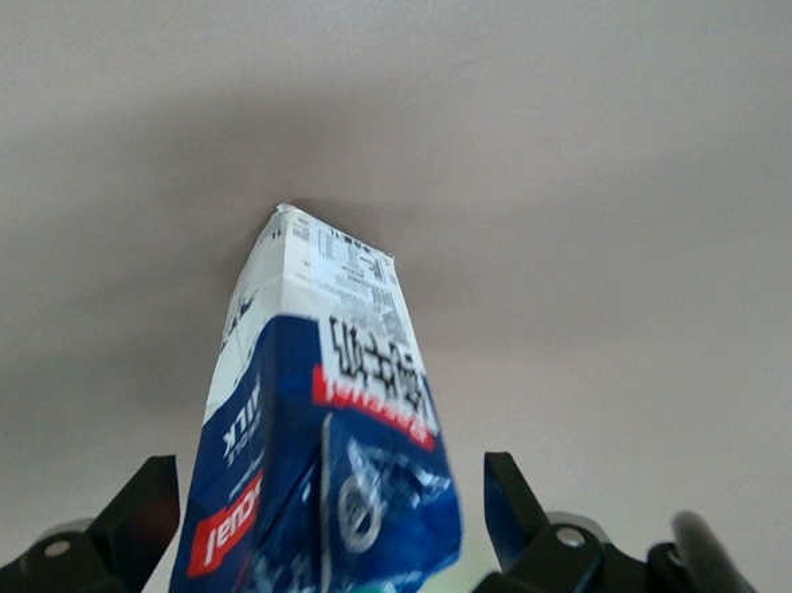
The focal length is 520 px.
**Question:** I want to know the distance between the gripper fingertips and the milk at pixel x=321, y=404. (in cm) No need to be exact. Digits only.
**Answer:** 3

